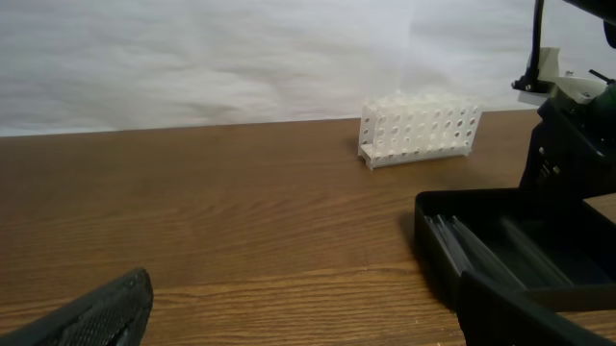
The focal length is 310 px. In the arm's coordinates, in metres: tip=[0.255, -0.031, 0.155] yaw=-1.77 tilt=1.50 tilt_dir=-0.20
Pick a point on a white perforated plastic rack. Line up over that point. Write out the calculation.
White perforated plastic rack: at (418, 128)
Where the gripper would land: below the picture
Gap right in the picture ≈ 0.149 m
Gap up in the picture ≈ 0.378 m
Picture right, in the arm's axes = (cos(yaw), sin(yaw)) = (cos(-1.77), sin(-1.77)) = (-0.198, -0.980)
Picture up, in the arm's axes = (-sin(yaw), cos(yaw)) = (0.980, -0.198)
Move = gap right × picture right + gap up × picture up = 0.149 × (-0.198, -0.980) + 0.378 × (0.980, -0.198) = (0.341, -0.221) m
Target = tip + move = (0.255, -0.031) + (0.341, -0.221) = (0.596, -0.252) m
Distance to move = √(0.341² + (-0.221)²) = 0.406 m
Lined up before moving (within 0.02 m)? 0.406 ≥ 0.02, so no
